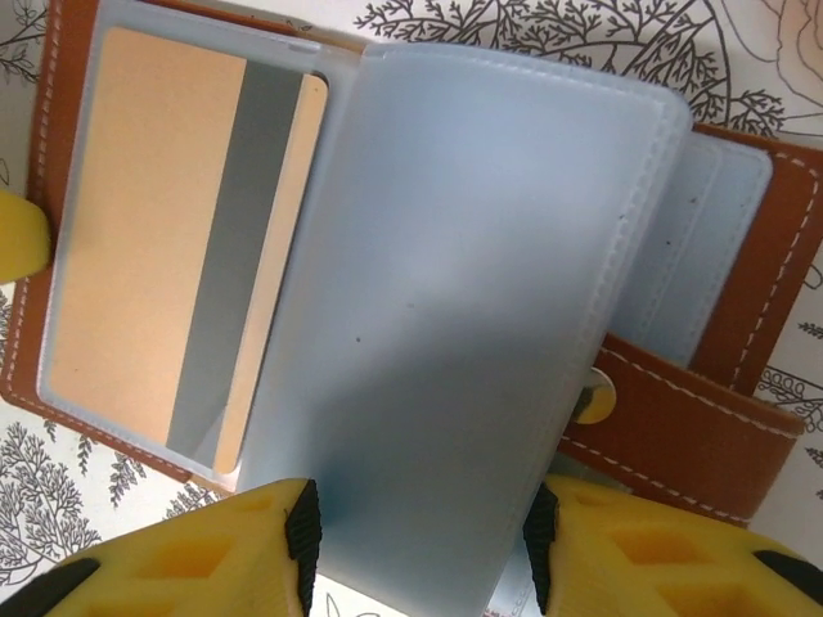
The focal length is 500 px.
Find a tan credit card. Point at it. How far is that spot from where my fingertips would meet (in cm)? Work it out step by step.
Where the fingertips would meet: at (421, 499), depth ~ 9.3 cm
Tan credit card: at (175, 234), depth ~ 10.7 cm
Ahead = object depth - fingertip depth = 10.7 - 9.3 = 1.4 cm
Right of the fingertips ~ -5.2 cm
Down from the fingertips ~ -5.1 cm
Total distance = sqrt(ahead**2 + right**2 + down**2) = sqrt(1.4**2 + (-5.2)**2 + (-5.1)**2) = 7.4 cm
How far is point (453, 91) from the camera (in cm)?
7.8
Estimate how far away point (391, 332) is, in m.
0.085
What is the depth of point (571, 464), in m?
0.089
